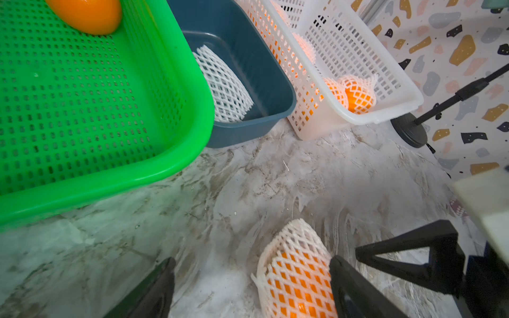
Determine, in the wrist camera frame, whether the TCP must shift up or down to point straight at the orange at x=94, y=17.
up

Figure out whether the orange at x=94, y=17 lies left or right of the hand.
left

The gripper should point straight at the dark blue plastic tub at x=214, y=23. How far must it move in each in-plane direction in centimetres? A rough figure will do.
6 cm to the left and 15 cm up

With 80 cm more along my pointing direction, would I still be short of the dark blue plastic tub? (Y/N)
N

